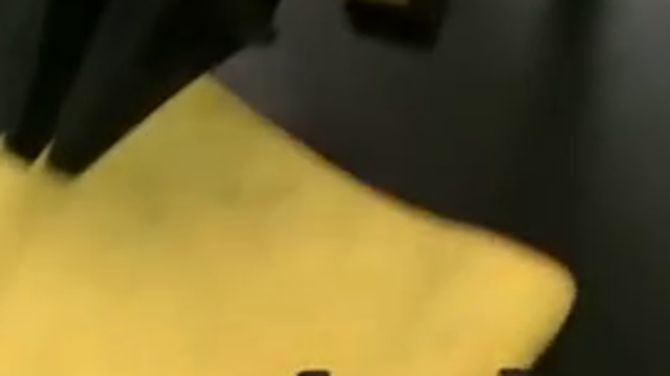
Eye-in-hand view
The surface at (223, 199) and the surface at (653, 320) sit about 142 millimetres from each other.
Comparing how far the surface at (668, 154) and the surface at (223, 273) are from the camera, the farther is the surface at (668, 154).
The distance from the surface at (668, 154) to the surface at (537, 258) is 80 millimetres.
